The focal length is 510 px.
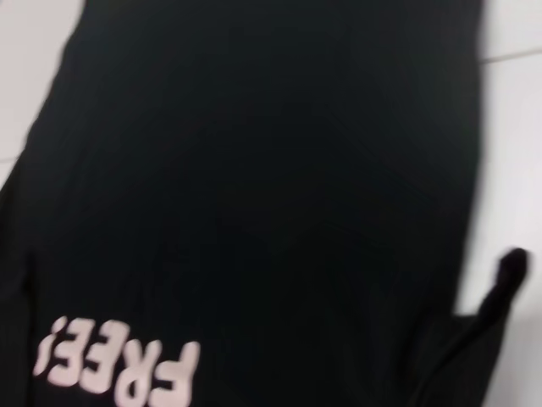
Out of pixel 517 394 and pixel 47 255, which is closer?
pixel 517 394

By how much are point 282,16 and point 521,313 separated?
1.112 ft

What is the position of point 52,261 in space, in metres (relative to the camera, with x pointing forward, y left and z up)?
(0.499, 0.215, -0.054)

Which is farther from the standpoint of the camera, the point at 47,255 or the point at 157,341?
the point at 47,255

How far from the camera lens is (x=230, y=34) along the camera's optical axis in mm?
514

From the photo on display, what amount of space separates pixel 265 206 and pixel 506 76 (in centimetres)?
18.6

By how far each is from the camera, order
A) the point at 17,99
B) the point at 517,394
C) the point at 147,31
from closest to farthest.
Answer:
the point at 517,394 < the point at 147,31 < the point at 17,99

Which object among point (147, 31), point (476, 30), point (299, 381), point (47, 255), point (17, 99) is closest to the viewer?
point (299, 381)

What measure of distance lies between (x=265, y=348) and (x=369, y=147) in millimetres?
156

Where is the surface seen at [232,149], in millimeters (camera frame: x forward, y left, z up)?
(439, 37, 47)

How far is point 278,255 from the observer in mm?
364

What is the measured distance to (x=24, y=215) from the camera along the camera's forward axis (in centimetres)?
56.1

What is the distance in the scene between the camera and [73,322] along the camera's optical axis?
444 mm

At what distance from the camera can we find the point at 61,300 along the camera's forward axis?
46.6 cm

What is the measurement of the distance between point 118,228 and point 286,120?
0.185 metres

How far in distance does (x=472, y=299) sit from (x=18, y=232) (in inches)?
18.34

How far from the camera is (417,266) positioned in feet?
1.005

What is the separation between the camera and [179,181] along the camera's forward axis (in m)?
0.457

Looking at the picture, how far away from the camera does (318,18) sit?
0.456 meters

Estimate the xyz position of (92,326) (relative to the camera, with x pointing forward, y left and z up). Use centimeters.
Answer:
(42.9, 15.2, -10.1)

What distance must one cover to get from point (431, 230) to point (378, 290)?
0.049 meters

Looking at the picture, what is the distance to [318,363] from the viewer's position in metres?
0.312

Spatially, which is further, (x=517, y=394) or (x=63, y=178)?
(x=63, y=178)
